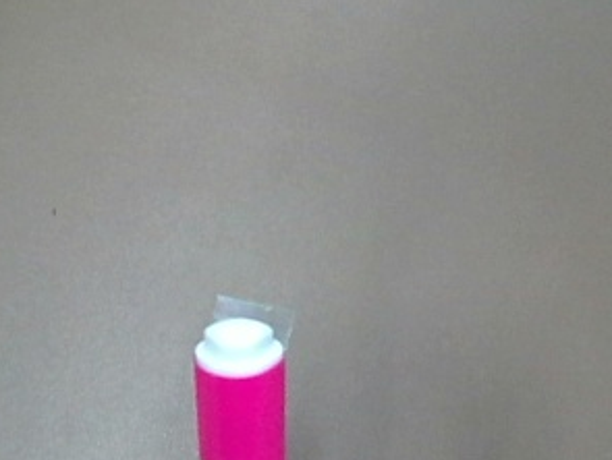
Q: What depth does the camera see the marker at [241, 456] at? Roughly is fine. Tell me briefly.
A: Estimated at 132 mm.
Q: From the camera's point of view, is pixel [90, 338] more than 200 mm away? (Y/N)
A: Y
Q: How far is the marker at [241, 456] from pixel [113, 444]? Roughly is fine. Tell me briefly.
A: About 157 mm apart.
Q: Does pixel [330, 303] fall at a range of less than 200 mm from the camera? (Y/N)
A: N
